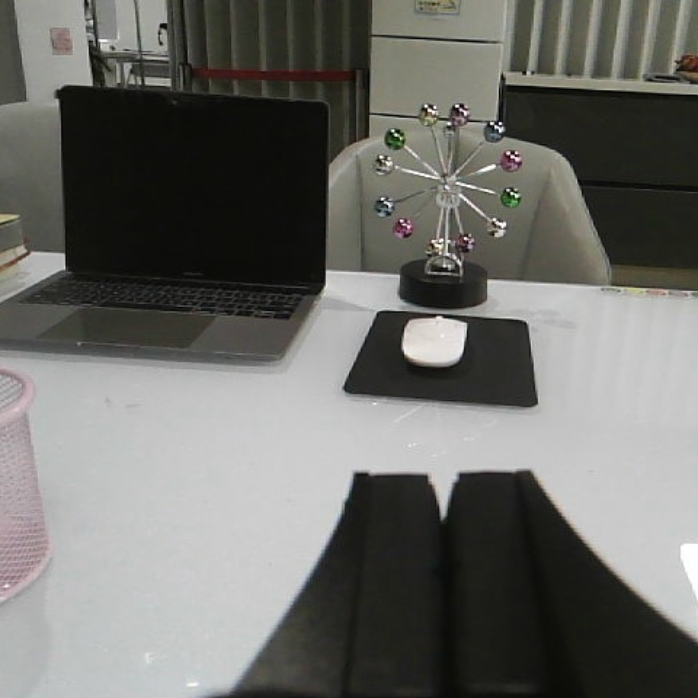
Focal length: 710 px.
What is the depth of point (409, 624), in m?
0.08
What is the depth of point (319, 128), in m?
0.79
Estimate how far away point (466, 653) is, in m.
0.08
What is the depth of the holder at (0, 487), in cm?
36.3
